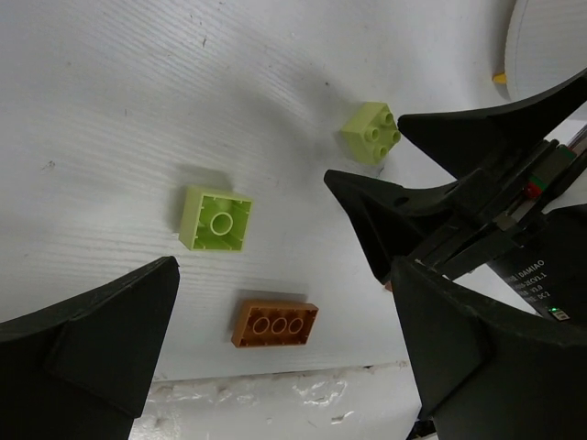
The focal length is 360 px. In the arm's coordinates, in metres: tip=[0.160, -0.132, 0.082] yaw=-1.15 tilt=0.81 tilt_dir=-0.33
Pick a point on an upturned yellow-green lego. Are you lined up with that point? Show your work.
Upturned yellow-green lego: at (216, 220)
Spot straight below the gripper: (222, 226)
Offset right in the picture: about 0.000 m
Offset up in the picture: about 0.002 m
Picture right, in the arm's axes = (cos(yaw), sin(yaw)) = (cos(-1.15), sin(-1.15)) = (0.408, -0.913)
Picture up, in the arm's axes = (-sin(yaw), cos(yaw)) = (0.913, 0.408)
Move = offset right * picture right + offset up * picture up = 0.000 * (0.408, -0.913) + 0.002 * (0.913, 0.408) = (0.002, 0.001) m
Target = tip + move = (0.160, -0.132) + (0.002, 0.001) = (0.162, -0.131) m
Distance to move = sqrt(0.002^2 + 0.001^2) = 0.002 m
Lined up (within 0.02 m)? 0.002 < 0.02, so yes
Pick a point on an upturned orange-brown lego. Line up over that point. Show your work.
Upturned orange-brown lego: at (274, 324)
Spot straight below the gripper: (222, 226)
Offset right in the picture: about 0.039 m
Offset up in the picture: about -0.084 m
Picture right, in the arm's axes = (cos(yaw), sin(yaw)) = (cos(-1.15), sin(-1.15)) = (0.408, -0.913)
Picture up, in the arm's axes = (-sin(yaw), cos(yaw)) = (0.913, 0.408)
Move = offset right * picture right + offset up * picture up = 0.039 * (0.408, -0.913) + (-0.084) * (0.913, 0.408) = (-0.061, -0.070) m
Target = tip + move = (0.160, -0.132) + (-0.061, -0.070) = (0.099, -0.202) m
Distance to move = sqrt((-0.061)^2 + (-0.070)^2) = 0.093 m
Lined up already (within 0.02 m)? 0.093 >= 0.02, so no
